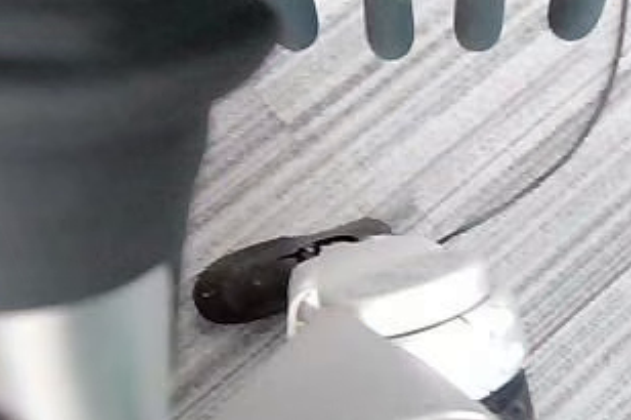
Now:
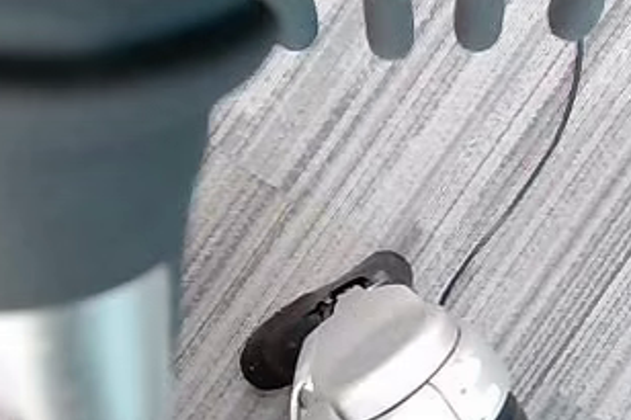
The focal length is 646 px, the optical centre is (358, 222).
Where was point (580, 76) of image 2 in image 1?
[605, 105]
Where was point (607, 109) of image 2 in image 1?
[620, 144]
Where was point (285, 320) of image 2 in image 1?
[258, 256]
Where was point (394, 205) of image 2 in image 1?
[397, 176]
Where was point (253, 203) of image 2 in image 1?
[256, 132]
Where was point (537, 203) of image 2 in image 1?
[533, 214]
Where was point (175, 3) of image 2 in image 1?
on the gripper
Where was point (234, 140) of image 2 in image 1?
hidden
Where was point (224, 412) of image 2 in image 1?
hidden
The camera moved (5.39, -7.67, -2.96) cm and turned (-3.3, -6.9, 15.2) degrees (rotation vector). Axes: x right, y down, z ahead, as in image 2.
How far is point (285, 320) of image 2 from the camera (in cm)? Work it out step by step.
Same point in image 1: (258, 256)
Lens distortion: small
Without the rotation = (258, 256) rotated by (3.3, 6.9, -15.2) degrees = (343, 233)
Parallax in y = 233 - 320 = -87 px
Pixels from centre = 233 - 222 = 11 px
Depth = (focal length × move down - pixels from centre × move ahead) / parallax = (646 × (-7.67) - 11 × (-2.96)) / (-87) = (-4954.82 - (-32.56)) / (-87) = -4922.26 / (-87) = 56.6 cm
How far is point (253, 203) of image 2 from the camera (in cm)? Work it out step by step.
Same point in image 1: (256, 132)
Lens distortion: small
Without the rotation = (256, 132) rotated by (3.3, 6.9, -15.2) degrees = (308, 115)
Parallax in y = 115 - 203 = -88 px
Pixels from centre = 115 - 222 = -107 px
Depth = (focal length × move down - pixels from centre × move ahead) / parallax = (646 × (-7.67) - (-107) × (-2.96)) / (-88) = (-4954.82 - 316.72) / (-88) = -5271.54 / (-88) = 59.9 cm
